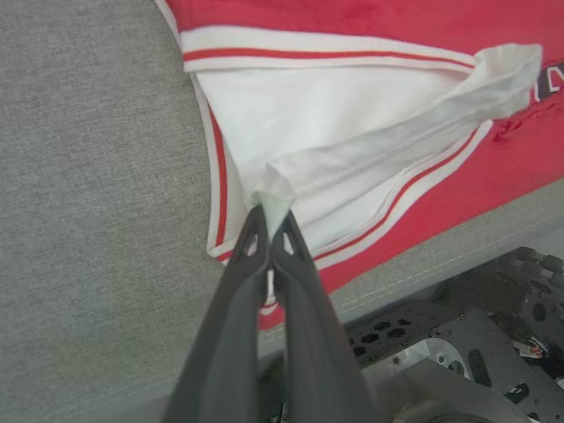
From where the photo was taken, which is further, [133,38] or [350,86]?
[350,86]

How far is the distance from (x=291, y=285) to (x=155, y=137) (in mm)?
105

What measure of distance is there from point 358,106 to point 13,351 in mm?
201

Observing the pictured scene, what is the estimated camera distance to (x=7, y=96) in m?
0.123

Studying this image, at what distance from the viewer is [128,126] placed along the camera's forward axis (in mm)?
138

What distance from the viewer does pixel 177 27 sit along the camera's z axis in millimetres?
136

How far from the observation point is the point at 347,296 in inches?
7.27

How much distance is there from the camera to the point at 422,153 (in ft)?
0.534

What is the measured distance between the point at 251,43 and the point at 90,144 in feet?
0.292

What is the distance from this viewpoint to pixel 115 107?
0.136m

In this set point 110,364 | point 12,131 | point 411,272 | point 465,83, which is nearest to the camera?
point 12,131

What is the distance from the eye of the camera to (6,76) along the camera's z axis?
12.3 cm

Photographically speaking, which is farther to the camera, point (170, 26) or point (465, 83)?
point (465, 83)

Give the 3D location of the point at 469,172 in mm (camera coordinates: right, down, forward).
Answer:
(106, -23, 182)

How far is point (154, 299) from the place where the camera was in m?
0.148

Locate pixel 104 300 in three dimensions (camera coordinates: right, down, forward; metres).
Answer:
(-0.083, 0.042, 0.142)

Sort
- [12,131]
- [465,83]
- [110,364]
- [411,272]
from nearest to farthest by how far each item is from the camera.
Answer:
[12,131] → [110,364] → [465,83] → [411,272]

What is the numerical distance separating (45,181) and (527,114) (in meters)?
0.268

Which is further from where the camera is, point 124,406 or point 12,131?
point 124,406

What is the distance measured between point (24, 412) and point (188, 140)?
15.2 cm

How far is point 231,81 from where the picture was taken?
144mm

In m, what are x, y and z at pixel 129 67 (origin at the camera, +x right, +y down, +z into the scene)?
(-0.071, -0.068, 0.136)

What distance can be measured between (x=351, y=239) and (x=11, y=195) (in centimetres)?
16.1
